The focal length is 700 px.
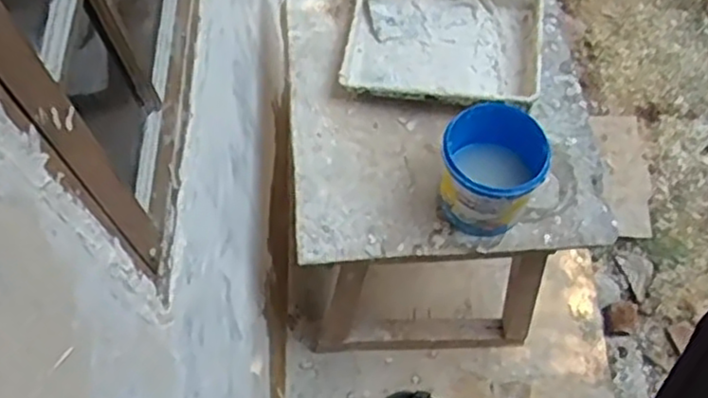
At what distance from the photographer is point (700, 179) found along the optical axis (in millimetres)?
2001

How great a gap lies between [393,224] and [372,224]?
3.5 centimetres

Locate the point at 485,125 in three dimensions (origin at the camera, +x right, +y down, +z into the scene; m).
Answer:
(0.213, -0.118, 1.115)

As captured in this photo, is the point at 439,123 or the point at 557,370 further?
the point at 557,370

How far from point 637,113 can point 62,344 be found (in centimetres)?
194.4

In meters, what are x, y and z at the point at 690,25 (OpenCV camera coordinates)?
(1.162, -0.603, 2.327)

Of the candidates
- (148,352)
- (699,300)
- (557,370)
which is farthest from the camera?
(699,300)

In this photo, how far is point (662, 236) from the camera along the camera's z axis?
1886 millimetres

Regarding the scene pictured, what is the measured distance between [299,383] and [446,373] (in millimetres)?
328

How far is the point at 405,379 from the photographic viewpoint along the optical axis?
1.553 m

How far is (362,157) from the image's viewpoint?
124.9 centimetres

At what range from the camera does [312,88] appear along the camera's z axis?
51.80 inches

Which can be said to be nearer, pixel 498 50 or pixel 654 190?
pixel 498 50

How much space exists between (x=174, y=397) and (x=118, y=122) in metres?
0.643

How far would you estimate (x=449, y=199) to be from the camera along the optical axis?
44.10 inches

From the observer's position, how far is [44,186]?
580 millimetres

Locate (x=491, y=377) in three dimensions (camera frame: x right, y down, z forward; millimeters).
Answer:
(313, 406, 1558)

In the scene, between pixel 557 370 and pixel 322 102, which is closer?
pixel 322 102

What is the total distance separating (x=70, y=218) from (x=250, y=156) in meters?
0.714

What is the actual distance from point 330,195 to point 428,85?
0.272 metres

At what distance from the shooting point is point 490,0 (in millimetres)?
1388

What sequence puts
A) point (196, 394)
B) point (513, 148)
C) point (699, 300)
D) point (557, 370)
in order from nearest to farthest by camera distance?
point (196, 394) < point (513, 148) < point (557, 370) < point (699, 300)

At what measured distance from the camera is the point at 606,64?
222.3 centimetres
